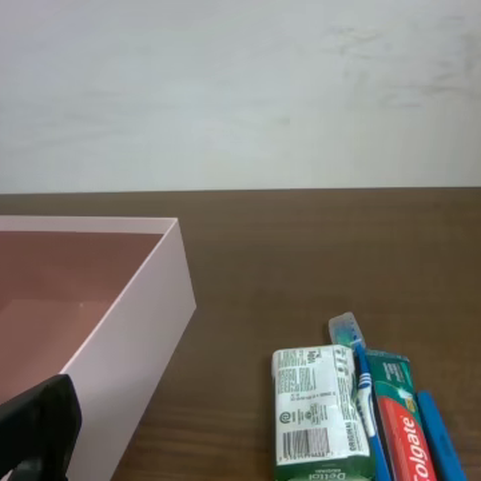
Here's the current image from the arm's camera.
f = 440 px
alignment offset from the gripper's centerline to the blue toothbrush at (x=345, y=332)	4.6 cm right, 14.0 cm down
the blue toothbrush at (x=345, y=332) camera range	34.5 cm
